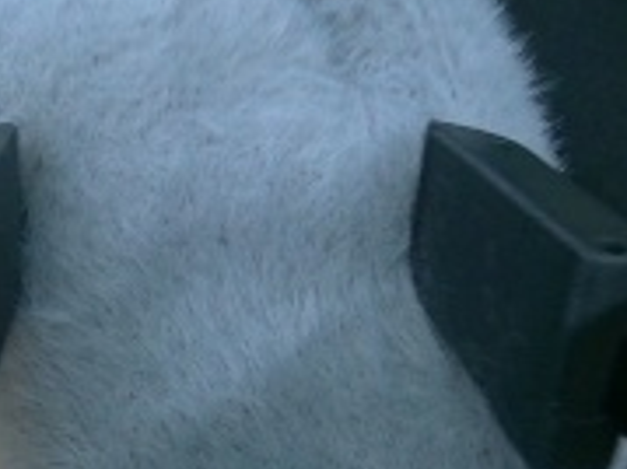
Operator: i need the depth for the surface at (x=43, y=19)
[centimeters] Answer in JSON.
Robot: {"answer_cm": 11.5}
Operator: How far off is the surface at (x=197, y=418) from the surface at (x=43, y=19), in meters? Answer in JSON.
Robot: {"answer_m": 0.067}
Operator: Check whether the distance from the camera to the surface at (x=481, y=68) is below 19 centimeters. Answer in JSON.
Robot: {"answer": true}
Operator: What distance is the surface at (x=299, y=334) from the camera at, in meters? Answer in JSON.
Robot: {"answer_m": 0.105}
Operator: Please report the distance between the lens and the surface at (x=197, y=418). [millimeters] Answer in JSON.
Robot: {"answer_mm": 101}
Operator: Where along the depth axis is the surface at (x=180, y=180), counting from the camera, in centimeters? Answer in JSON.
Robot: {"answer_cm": 10.8}
